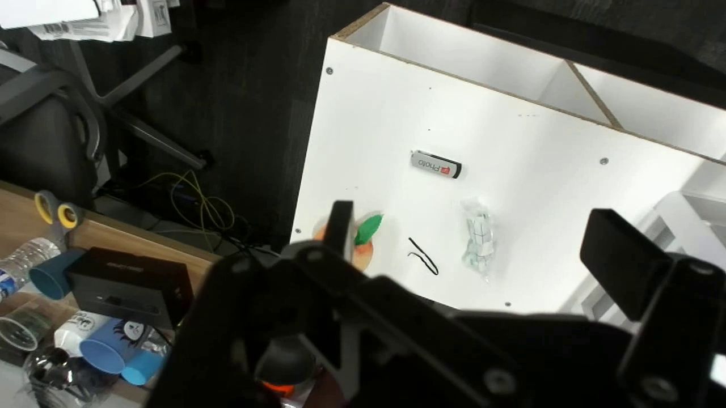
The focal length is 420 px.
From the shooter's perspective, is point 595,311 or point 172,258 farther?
point 172,258

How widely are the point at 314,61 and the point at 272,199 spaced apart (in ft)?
1.69

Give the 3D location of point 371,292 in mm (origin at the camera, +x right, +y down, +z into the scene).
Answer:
(2, 19, 91)

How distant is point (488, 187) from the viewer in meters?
0.43

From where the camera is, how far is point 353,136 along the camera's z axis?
1.439 feet

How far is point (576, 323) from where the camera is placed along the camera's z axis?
9.0 cm

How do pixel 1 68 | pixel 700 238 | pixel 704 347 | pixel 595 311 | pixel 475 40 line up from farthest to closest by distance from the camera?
pixel 1 68 → pixel 475 40 → pixel 595 311 → pixel 700 238 → pixel 704 347

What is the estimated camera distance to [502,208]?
0.44m

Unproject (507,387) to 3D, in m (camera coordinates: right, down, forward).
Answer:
(0.023, 0.029, 0.067)

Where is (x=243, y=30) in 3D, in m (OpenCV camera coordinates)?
(-0.361, -0.523, 1.239)

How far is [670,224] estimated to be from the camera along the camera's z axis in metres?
0.39

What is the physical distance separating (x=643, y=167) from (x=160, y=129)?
1466 millimetres

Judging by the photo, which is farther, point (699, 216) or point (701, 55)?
point (701, 55)

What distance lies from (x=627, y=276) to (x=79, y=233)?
0.86 metres

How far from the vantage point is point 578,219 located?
1.417 ft

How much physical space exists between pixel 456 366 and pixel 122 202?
1.82 metres

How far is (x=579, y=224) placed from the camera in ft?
1.43

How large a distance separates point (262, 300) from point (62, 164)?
973 millimetres

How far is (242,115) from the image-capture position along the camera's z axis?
1.37 m

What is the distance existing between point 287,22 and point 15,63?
65.7 cm

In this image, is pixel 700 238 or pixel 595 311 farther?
pixel 595 311

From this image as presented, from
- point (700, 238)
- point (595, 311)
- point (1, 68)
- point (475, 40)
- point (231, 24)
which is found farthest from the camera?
point (231, 24)

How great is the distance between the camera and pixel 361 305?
88 millimetres
